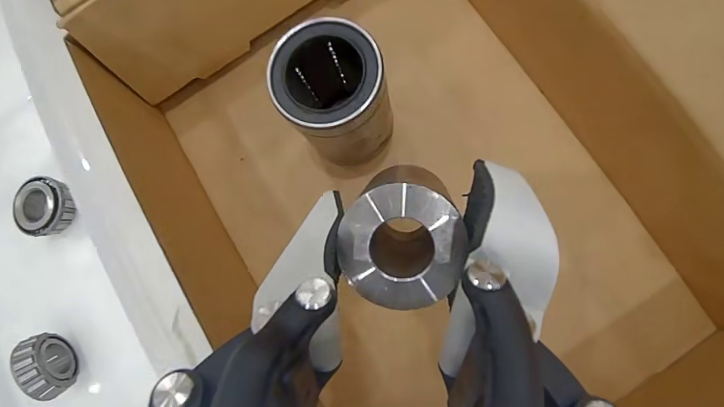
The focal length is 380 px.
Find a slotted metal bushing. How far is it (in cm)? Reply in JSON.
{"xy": [400, 292], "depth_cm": 11.0}
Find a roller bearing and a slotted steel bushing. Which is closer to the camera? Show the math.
Roller bearing: at (45, 207), depth ≈ 22.8 cm
Slotted steel bushing: at (400, 251), depth ≈ 11.7 cm
Comparison: 11.7 < 22.8
Closer to the camera: slotted steel bushing
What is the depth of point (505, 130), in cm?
21.3
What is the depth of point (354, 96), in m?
0.16
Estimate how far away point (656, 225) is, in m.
0.19
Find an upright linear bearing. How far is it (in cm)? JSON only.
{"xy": [328, 84], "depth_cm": 18.2}
